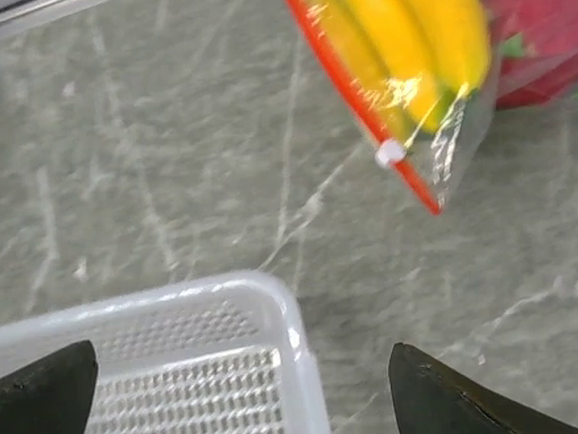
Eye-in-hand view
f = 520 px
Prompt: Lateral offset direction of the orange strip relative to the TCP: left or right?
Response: right

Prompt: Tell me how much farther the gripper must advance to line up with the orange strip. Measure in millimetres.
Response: 261

